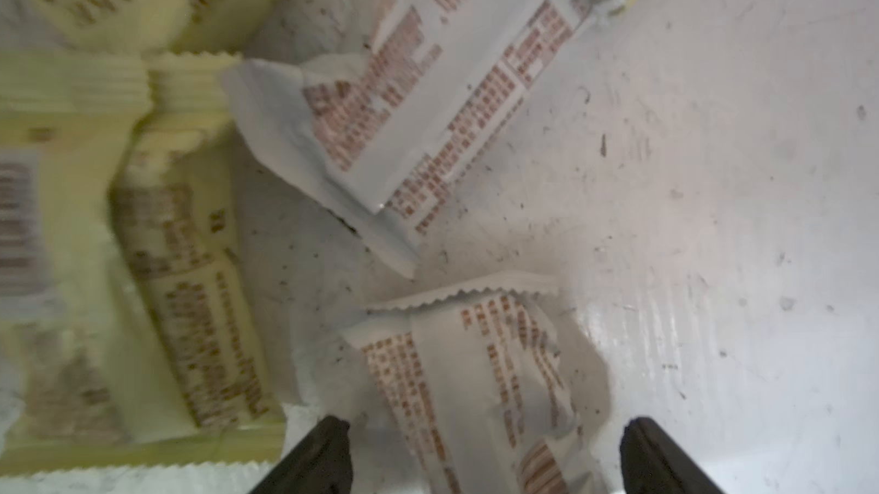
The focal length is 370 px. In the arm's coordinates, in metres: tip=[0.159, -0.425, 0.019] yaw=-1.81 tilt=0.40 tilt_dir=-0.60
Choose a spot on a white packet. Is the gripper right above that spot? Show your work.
White packet: at (478, 384)
Going straight down, the gripper lands at: (489, 435)
Gap right in the image: about -0.005 m
Gap up in the image: about 0.018 m
Image right, in the arm's axes = (cos(yaw), sin(yaw)) = (cos(-1.81), sin(-1.81)) = (-0.237, -0.972)
Image up, in the arm's axes = (-sin(yaw), cos(yaw)) = (0.972, -0.237)
Move = gap right * image right + gap up * image up = -0.005 * (-0.237, -0.972) + 0.018 * (0.972, -0.237) = (0.019, 0.001) m
Target = tip + move = (0.159, -0.425) + (0.019, 0.001) = (0.178, -0.424) m
Length of the move = sqrt(0.019^2 + 0.001^2) = 0.019 m
Lined up (within 0.02 m)? 0.019 < 0.02, so yes
